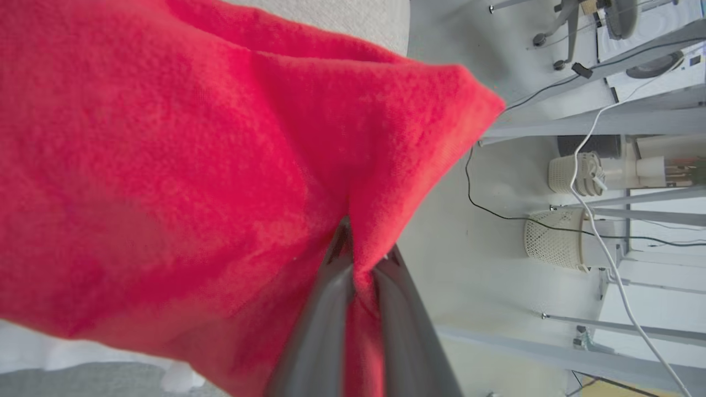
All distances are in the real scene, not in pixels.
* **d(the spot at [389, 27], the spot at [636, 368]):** 85.4 centimetres
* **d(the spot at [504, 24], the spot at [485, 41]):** 24.0 centimetres
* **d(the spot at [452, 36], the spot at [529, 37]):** 80.7 centimetres
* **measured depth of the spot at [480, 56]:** 118.5 centimetres
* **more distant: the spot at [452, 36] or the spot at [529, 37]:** the spot at [529, 37]
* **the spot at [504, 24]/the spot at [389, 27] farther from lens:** the spot at [504, 24]
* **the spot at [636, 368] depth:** 55.5 centimetres
